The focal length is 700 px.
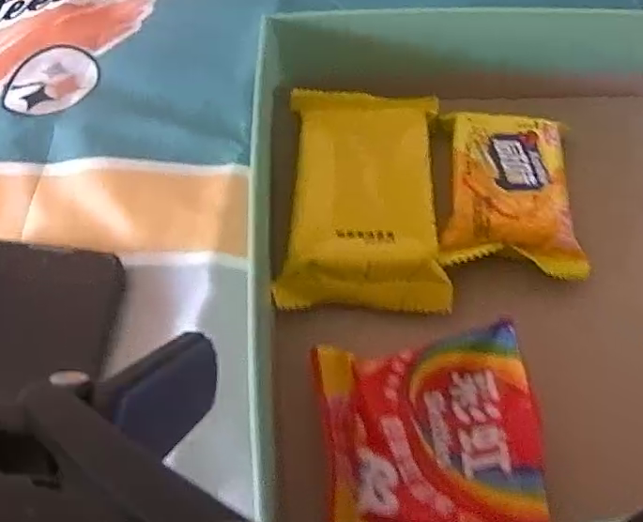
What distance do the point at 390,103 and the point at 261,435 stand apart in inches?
7.15

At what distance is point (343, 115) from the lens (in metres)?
0.315

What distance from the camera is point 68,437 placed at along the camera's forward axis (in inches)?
3.28

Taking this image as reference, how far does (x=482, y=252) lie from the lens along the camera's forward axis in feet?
0.902

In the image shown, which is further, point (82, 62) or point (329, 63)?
point (82, 62)

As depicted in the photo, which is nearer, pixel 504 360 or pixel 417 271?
pixel 504 360

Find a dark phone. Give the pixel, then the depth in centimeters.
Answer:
(38, 319), 27.9 centimeters

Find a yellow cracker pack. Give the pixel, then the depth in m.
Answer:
(512,197), 0.286 m

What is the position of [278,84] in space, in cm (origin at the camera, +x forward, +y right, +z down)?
(32.6, -2.2, -8.3)

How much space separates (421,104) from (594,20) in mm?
97

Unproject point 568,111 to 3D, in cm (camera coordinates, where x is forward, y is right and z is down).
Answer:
(34.4, 12.9, -7.8)

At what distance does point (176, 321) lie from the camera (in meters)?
0.282

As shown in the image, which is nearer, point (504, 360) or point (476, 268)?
point (504, 360)

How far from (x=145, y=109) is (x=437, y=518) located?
248 millimetres

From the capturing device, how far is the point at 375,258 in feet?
0.891

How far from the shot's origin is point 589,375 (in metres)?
0.263

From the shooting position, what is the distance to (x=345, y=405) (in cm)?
23.8

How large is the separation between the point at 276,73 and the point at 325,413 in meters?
0.163

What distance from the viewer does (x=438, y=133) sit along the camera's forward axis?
0.316 m

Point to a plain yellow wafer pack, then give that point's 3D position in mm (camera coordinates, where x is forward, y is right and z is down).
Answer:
(361, 207), at (285, 16, -22)

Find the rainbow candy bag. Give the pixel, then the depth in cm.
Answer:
[437, 441], 22.8 cm
